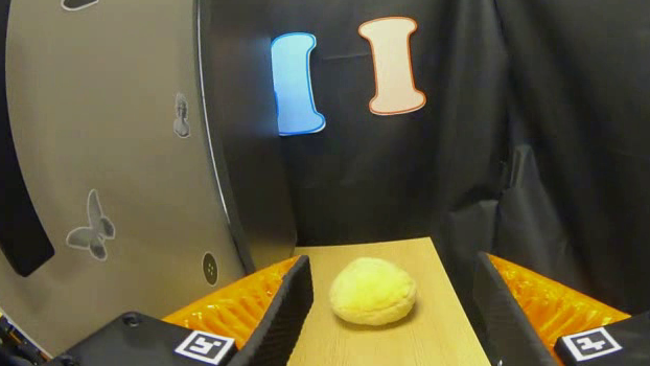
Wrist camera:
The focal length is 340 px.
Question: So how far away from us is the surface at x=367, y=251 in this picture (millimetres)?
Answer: Depth: 870 mm.

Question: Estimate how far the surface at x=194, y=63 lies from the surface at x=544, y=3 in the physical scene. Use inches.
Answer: I'd say 28.7 in.

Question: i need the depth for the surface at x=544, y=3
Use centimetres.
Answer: That's 51.8 cm.

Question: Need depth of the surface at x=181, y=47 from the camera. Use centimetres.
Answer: I'd estimate 31.8 cm.

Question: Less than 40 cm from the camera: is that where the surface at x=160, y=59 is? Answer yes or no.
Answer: Yes.

